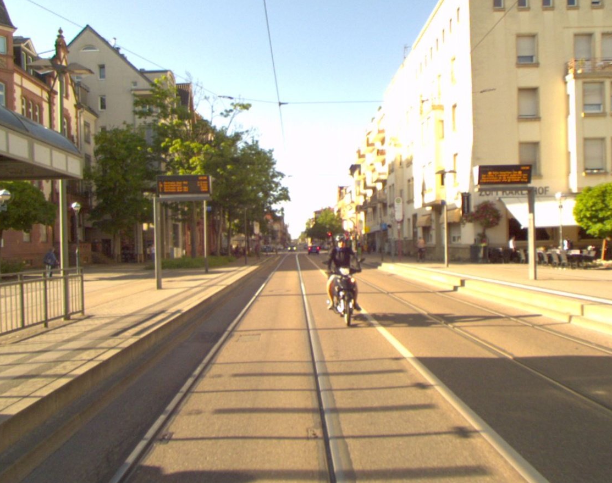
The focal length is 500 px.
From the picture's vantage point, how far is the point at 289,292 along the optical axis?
55.6ft

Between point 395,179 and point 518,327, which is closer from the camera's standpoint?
point 518,327

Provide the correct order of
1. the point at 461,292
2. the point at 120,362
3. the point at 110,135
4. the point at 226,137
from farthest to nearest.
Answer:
the point at 110,135 > the point at 226,137 > the point at 461,292 > the point at 120,362

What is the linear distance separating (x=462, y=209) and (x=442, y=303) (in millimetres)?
21335

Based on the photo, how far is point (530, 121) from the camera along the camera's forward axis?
30.6 meters

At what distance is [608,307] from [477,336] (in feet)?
8.67

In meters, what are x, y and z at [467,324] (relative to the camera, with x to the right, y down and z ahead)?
(3.11, 1.61, 9.72)

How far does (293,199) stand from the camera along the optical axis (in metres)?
67.9

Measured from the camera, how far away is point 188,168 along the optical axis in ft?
109

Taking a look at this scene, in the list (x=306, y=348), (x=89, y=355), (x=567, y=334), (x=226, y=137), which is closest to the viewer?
(x=89, y=355)

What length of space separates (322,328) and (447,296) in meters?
6.03

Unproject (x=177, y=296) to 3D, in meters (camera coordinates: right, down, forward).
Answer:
(-3.53, 1.51, 13.60)

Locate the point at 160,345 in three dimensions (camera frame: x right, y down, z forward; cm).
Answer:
(-219, 156, 741)

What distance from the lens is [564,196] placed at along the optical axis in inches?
1185

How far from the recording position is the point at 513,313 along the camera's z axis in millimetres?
10792

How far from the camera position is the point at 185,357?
7.42m

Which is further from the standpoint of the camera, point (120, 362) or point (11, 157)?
point (120, 362)

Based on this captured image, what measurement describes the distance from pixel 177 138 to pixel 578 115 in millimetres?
23948

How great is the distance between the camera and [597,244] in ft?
100

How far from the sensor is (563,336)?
845cm

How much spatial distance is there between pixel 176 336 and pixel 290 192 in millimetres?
62397

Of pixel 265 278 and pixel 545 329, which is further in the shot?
pixel 265 278

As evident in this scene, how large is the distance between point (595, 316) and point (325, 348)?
4595 mm
